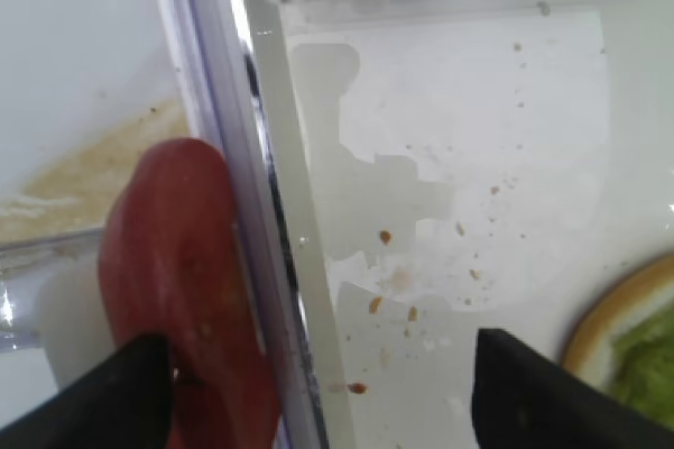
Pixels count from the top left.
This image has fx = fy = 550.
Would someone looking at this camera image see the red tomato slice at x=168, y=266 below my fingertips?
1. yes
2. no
2

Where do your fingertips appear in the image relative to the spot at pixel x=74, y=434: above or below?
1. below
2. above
2

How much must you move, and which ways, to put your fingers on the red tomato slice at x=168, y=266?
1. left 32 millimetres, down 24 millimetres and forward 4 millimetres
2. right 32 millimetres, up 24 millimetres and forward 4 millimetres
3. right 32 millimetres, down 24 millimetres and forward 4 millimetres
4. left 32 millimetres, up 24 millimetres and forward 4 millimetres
4

